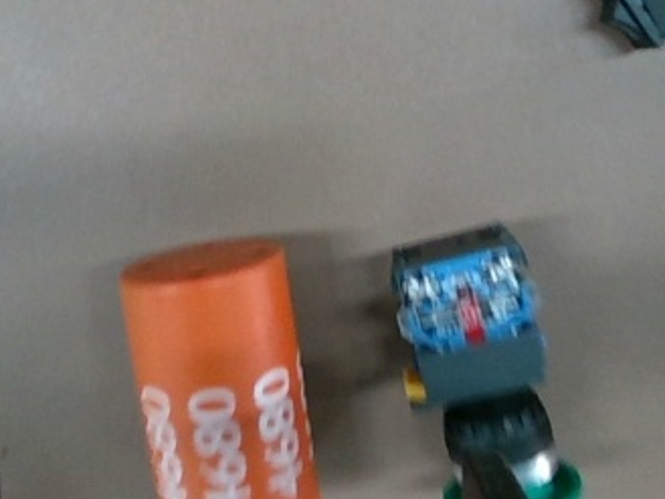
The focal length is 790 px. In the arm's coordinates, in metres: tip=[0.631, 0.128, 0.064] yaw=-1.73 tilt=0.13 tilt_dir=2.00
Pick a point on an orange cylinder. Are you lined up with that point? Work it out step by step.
Orange cylinder: at (209, 308)
Going straight down, the gripper lands at: (260, 396)
Error right in the picture: about -0.012 m
Error up in the picture: about 0.024 m
Picture right, in the arm's axes = (cos(yaw), sin(yaw)) = (cos(-1.73), sin(-1.73)) = (-0.159, -0.987)
Picture up, in the arm's axes = (-sin(yaw), cos(yaw)) = (0.987, -0.159)
Move = error right * picture right + error up * picture up = -0.012 * (-0.159, -0.987) + 0.024 * (0.987, -0.159) = (0.026, 0.008) m
Goal = tip + move = (0.631, 0.128) + (0.026, 0.008) = (0.657, 0.136) m
Distance to move = sqrt(0.026^2 + 0.008^2) = 0.027 m
Lined up (within 0.02 m)? 0.027 >= 0.02, so no
